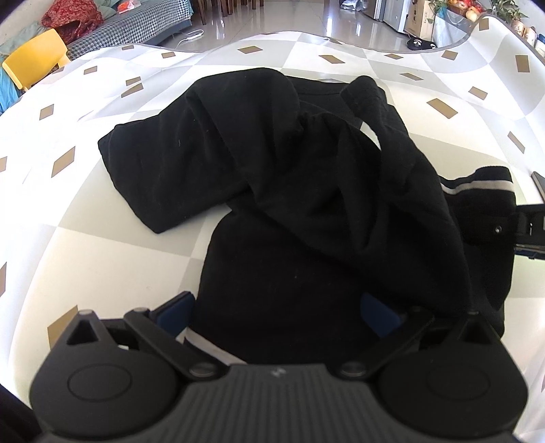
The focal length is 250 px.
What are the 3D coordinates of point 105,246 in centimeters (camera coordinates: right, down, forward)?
(-14.7, 1.0, 18.0)

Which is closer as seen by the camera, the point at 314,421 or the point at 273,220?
the point at 314,421

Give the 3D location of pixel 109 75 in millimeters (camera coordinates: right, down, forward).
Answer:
(-469, -442, 483)

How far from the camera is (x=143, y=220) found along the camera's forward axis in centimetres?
18.5

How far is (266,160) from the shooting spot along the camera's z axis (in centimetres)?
14.5

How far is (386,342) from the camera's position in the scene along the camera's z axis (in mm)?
71

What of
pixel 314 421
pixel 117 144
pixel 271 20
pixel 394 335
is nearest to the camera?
pixel 314 421

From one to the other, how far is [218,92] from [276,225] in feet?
0.300

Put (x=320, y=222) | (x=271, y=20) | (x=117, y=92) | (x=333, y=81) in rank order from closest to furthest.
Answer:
(x=320, y=222) < (x=333, y=81) < (x=117, y=92) < (x=271, y=20)

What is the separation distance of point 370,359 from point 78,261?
22.9cm

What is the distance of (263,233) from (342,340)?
8.0cm

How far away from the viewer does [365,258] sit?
11.1 cm

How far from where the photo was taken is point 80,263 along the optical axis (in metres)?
0.170

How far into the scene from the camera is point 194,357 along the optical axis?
0.065 metres

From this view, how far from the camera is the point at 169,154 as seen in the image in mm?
196

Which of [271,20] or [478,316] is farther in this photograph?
[271,20]

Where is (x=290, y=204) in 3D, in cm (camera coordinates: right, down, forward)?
(0.8, -1.8, 14.9)

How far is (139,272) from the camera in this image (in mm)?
167

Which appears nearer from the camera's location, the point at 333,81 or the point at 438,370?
the point at 438,370

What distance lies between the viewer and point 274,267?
0.493 feet

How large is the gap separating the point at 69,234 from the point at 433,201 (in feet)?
0.930

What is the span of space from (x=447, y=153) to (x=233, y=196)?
24.2cm

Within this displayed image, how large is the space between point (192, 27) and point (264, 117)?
2236 millimetres
